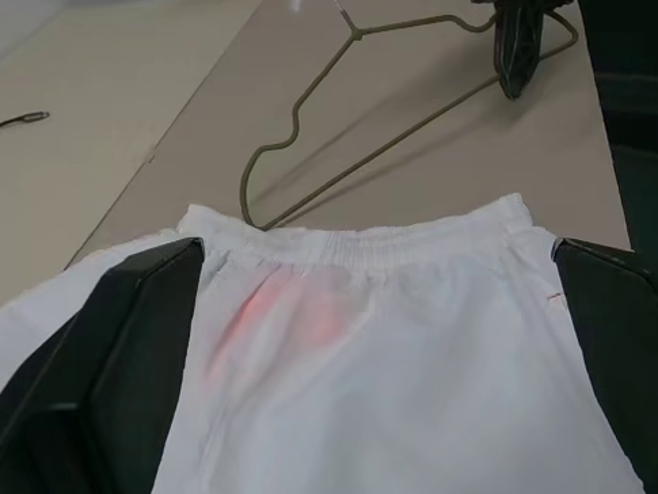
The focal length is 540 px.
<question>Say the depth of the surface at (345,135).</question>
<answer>452 mm or so.</answer>
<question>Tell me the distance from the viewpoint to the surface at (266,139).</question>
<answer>Its depth is about 477 mm.</answer>
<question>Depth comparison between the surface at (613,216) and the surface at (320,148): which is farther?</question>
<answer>The surface at (320,148) is further away.</answer>
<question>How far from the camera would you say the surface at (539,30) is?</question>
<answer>Close to 388 mm.</answer>
